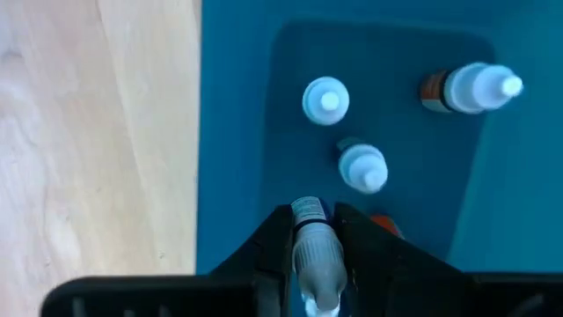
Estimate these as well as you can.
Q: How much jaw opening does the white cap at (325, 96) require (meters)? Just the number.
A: 0.018
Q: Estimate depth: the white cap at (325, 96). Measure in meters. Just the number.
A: 0.109
